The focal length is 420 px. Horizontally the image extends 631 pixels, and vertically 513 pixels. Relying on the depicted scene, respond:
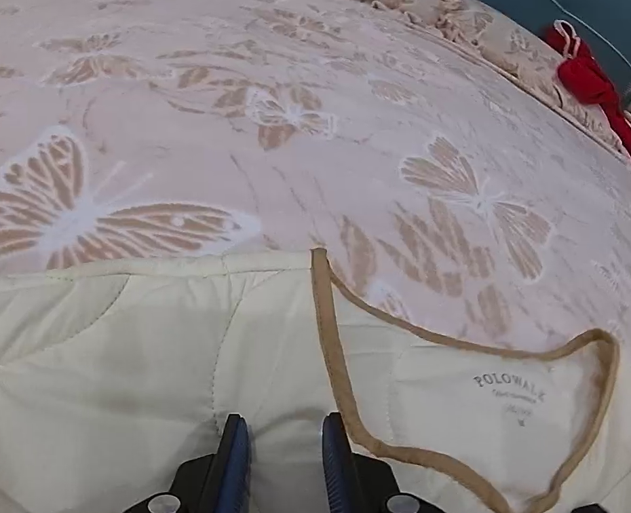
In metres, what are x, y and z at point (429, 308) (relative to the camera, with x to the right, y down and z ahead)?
(0.053, 0.023, 0.189)

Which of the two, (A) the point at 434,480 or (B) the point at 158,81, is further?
(B) the point at 158,81

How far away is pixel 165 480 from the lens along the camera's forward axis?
0.299ft

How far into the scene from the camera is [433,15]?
0.910 metres

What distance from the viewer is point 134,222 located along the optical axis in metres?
0.162

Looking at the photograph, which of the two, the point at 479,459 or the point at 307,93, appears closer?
the point at 479,459

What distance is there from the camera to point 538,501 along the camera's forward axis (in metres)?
0.124

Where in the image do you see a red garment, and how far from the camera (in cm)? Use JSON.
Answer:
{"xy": [590, 75], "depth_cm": 97.8}

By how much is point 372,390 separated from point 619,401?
14.2 centimetres

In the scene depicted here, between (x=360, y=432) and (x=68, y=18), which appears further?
(x=68, y=18)

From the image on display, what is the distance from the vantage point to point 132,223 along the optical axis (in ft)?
0.529

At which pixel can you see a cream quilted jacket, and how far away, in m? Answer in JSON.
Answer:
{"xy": [81, 353], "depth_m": 0.103}

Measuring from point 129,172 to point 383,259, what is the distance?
129 millimetres

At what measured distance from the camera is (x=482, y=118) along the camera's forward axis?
0.479m

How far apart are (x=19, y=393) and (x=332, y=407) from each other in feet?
0.314

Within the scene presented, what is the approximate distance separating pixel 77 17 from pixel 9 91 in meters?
0.188

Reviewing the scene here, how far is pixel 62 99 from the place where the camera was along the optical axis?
8.30 inches

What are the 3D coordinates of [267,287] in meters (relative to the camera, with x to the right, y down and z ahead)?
(-0.017, 0.011, 0.147)

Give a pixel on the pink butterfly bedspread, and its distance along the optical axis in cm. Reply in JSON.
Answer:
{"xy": [149, 116], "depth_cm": 22.3}

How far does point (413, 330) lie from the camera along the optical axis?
0.172 metres
